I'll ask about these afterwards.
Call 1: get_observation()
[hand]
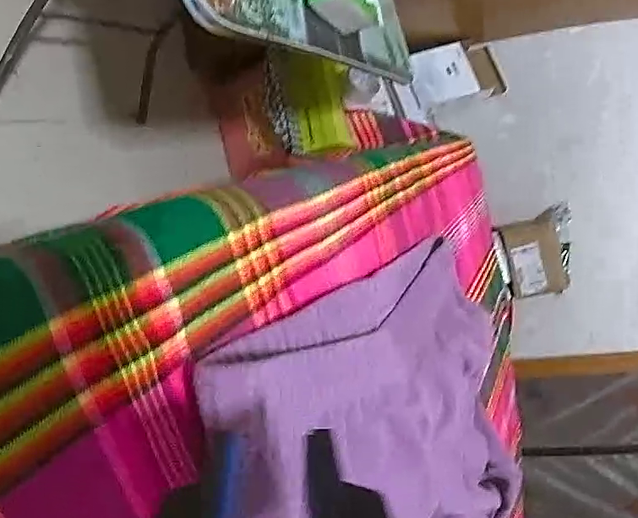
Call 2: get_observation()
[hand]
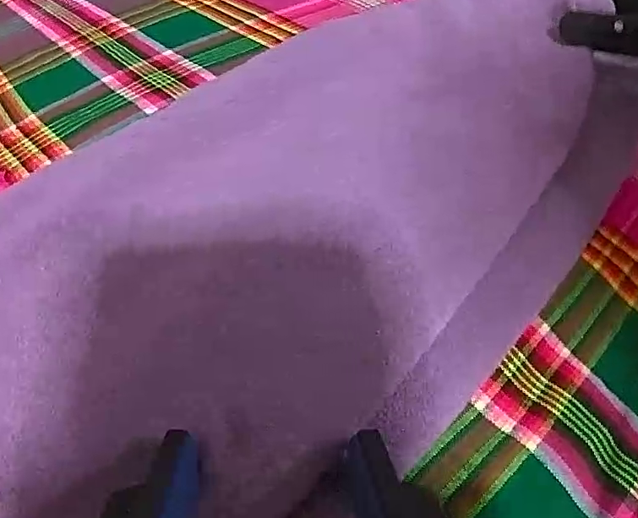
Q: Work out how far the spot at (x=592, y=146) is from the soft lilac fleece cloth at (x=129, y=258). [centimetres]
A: 20.2 cm.
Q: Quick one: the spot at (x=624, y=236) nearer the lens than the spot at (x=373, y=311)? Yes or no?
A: No.
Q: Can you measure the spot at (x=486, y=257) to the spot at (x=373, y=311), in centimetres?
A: 4.7 cm.
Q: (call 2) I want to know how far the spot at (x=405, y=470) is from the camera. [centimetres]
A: 12.3 cm.
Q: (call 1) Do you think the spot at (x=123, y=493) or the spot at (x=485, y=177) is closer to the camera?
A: The spot at (x=123, y=493).
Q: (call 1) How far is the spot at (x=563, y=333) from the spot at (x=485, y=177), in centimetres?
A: 50.9 cm.
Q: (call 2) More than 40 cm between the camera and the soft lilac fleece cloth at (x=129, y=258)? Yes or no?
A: No.
